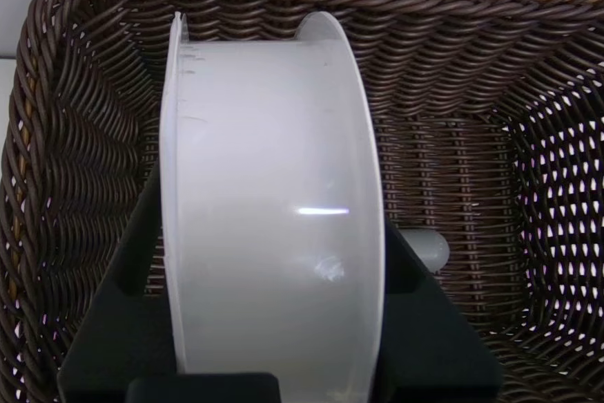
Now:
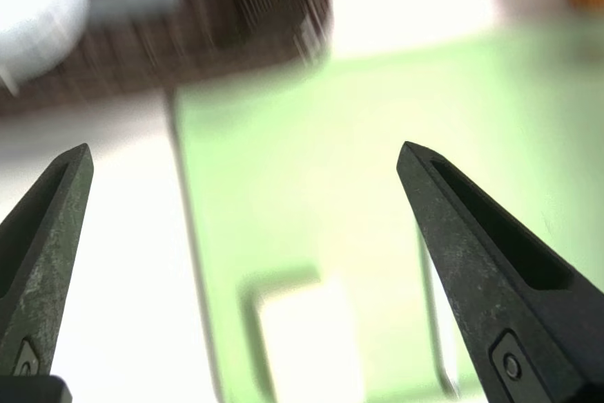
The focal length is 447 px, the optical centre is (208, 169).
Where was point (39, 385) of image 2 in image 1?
on the gripper
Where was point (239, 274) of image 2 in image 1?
out of view
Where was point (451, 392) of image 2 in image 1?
out of view
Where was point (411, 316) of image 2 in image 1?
out of view
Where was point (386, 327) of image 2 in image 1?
out of view
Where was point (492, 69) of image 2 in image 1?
out of view
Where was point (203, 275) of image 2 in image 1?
out of view
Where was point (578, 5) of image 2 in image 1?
out of view
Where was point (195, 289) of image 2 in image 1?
out of view
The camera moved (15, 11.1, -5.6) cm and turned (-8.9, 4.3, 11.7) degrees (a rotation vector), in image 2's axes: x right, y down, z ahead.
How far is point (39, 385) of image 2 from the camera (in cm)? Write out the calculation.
Match in image 1: it moves with the camera, so can't triangulate
Depth by eye: about 5.9 cm
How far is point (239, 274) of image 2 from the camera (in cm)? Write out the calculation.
Match in image 1: out of view, so can't triangulate
Depth by eye: about 33.0 cm
